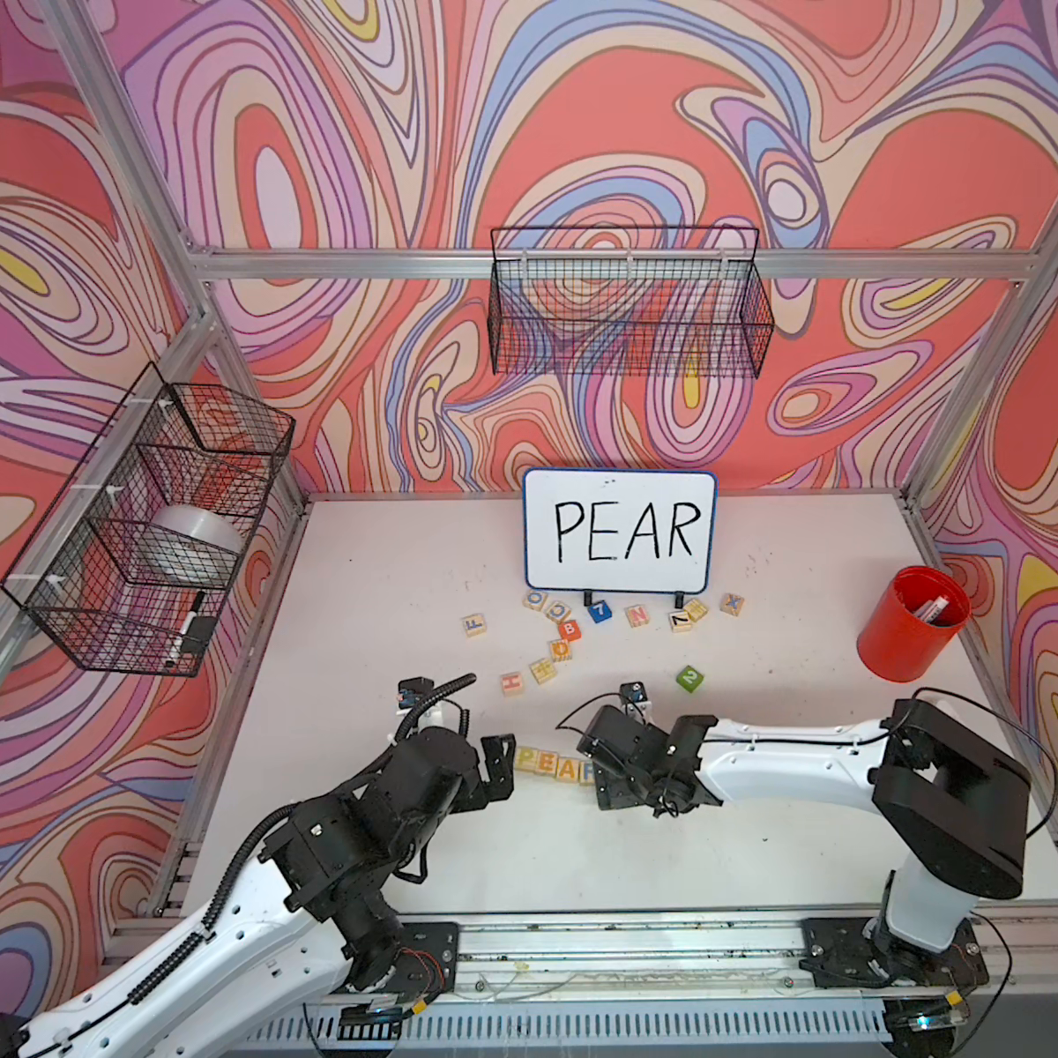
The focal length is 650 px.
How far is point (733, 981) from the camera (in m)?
0.739
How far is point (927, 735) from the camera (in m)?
0.477
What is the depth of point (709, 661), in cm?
101.2
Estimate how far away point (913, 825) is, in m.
0.449
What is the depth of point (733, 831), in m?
0.845
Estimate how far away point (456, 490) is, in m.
1.259
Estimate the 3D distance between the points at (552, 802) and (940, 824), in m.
0.540
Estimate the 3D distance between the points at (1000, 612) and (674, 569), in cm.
51.4
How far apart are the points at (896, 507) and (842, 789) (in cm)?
87.0
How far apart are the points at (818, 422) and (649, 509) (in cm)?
39.5
